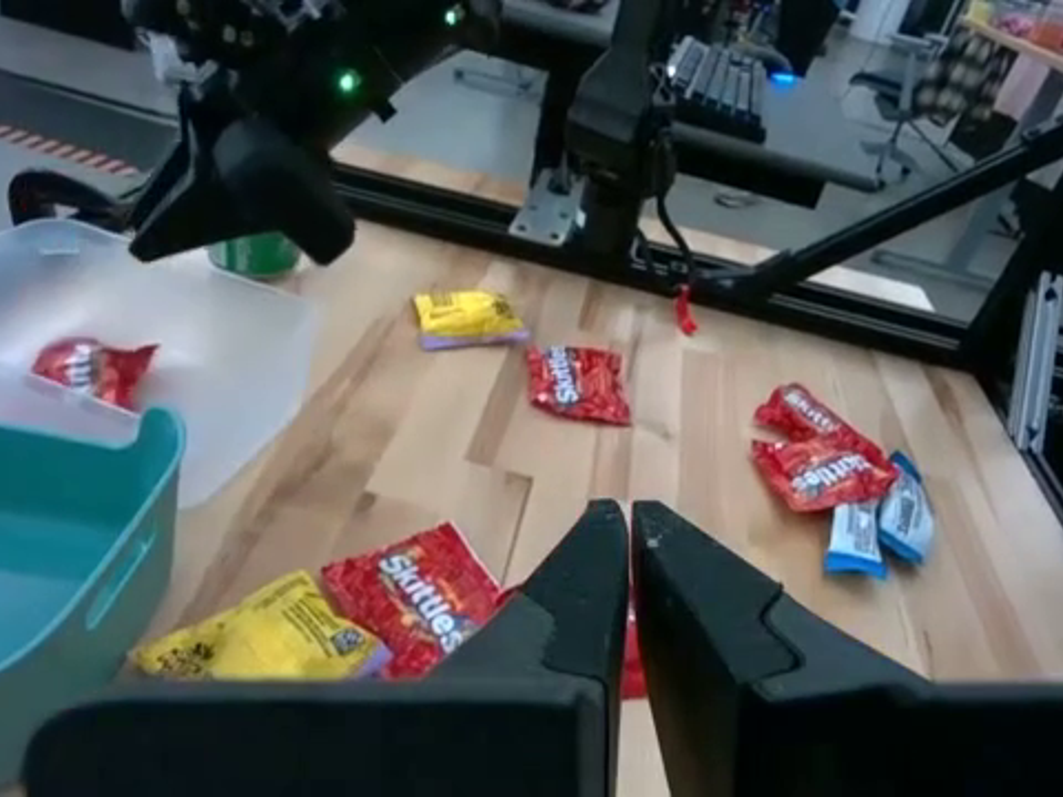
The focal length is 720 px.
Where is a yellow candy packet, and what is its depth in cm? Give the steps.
Location: (466, 317)
Edges: (418, 322), (513, 313)
Apparent size = √((513 - 418)² + (322 - 313)²) = 95 px
True size ≈ 7.1 cm
Distance from the camera = focal length · true size / apparent size = 720 · 7.1 / 95 = 53.8 cm
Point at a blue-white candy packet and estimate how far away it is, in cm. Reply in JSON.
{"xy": [904, 512], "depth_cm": 44.4}
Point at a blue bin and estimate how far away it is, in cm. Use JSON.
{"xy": [9, 519], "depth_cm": 32.2}
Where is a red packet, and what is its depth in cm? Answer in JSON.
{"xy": [417, 590], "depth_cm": 33.6}
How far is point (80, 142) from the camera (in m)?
2.639
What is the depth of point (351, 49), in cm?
32.8
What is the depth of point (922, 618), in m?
0.396
